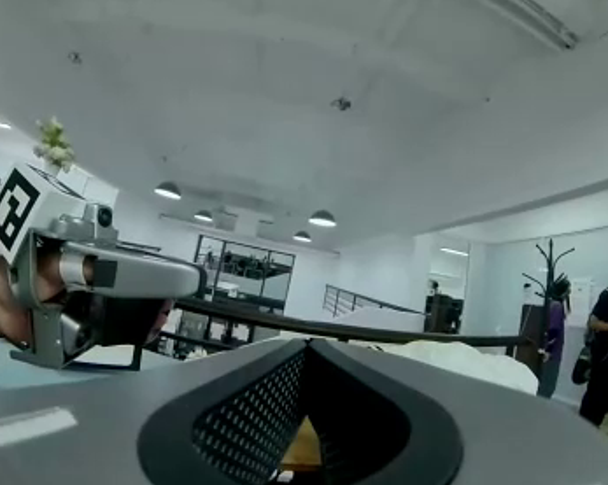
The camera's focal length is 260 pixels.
[request] Farther one, pixel (x=170, y=81) or pixel (x=526, y=337)?
[reply] Pixel (x=170, y=81)
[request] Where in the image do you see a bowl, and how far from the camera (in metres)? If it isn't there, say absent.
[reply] absent
[request] please estimate depth for the garment at (x=473, y=366)
If it isn't there, say absent.
[reply] Around 0.46 m
[request] Depth reading at pixel (x=181, y=77)?
[reply] Around 3.15 m
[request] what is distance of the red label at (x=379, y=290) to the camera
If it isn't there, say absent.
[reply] absent
